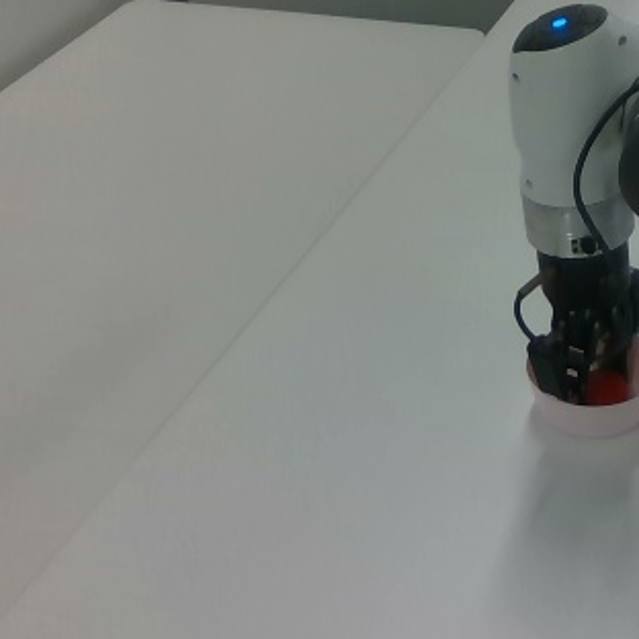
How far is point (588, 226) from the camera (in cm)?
93.9
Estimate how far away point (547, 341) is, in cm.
100.4
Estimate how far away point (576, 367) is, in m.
1.033
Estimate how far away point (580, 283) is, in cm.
97.7
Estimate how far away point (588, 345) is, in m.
1.021
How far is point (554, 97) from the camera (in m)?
0.880
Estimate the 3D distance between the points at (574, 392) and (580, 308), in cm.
8.4
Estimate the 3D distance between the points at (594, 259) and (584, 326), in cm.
7.0
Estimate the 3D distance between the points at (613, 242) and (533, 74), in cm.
15.2
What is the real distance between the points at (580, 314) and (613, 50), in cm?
22.8
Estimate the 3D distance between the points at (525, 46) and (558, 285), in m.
0.200
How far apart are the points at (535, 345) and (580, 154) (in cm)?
17.3
